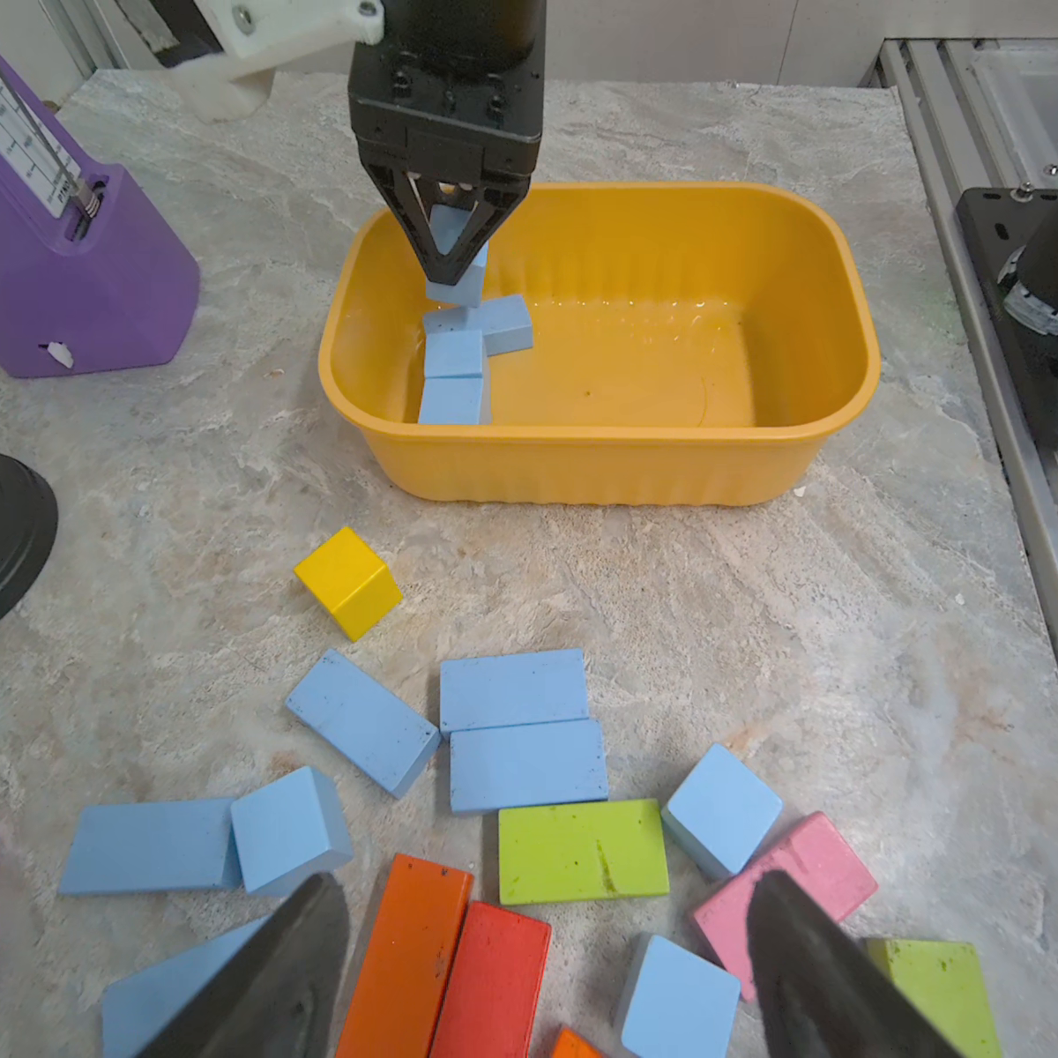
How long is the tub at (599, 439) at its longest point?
~234 millimeters
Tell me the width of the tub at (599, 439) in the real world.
~160 millimeters
